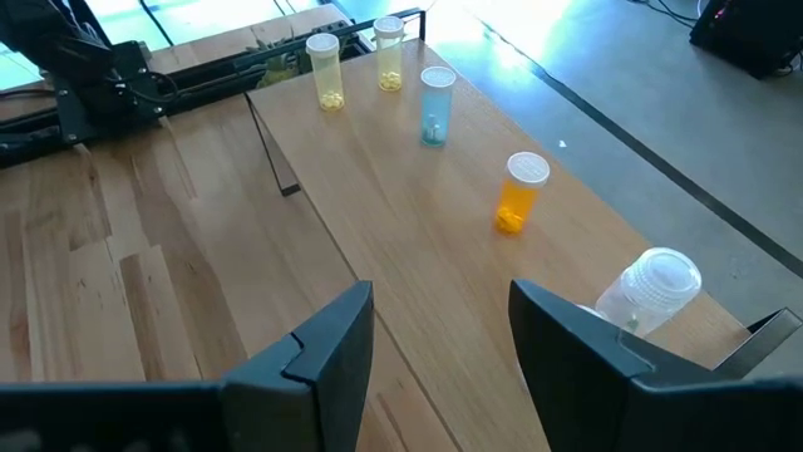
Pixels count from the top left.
If the gripper moves 21cm in the direction it points, is it still short of the amber-orange medicine bottle located at [528, 167], or not? Answer: No
Horizontally speaking, is the amber-orange medicine bottle located at [528, 167] right of the tool tip? Answer: Yes
